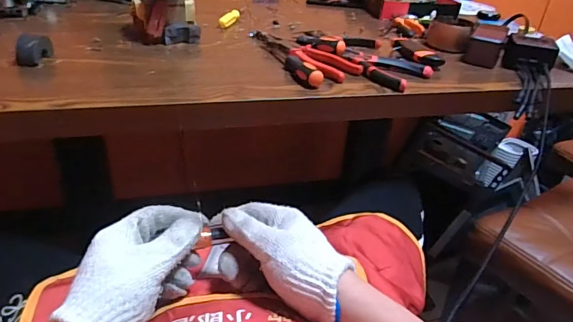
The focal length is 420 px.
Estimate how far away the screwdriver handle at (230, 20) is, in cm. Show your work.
Edges: (219, 25), (240, 12)
Physical size across the line of sight: about 5.1 cm
Size in the image = sqrt((240 - 219)^2 + (25 - 12)^2) = 25 px
Depth = focal length * physical size / size in the image = 420 * 5.1 / 25 = 85.7 cm
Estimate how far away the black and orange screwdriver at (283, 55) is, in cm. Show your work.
Edges: (250, 33), (320, 85)
Physical size across the line of sight: about 14.4 cm
Size in the image = sqrt((320 - 250)^2 + (85 - 33)^2) = 87 px
Depth = focal length * physical size / size in the image = 420 * 14.4 / 87 = 69.5 cm
